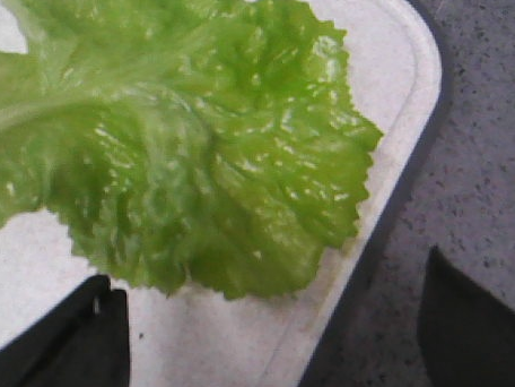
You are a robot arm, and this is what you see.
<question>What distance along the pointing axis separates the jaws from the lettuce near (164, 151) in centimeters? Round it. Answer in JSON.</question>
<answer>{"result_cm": 5}</answer>
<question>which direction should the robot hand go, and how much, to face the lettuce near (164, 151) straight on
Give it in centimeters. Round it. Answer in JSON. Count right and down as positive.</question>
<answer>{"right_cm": -3, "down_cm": -2}</answer>
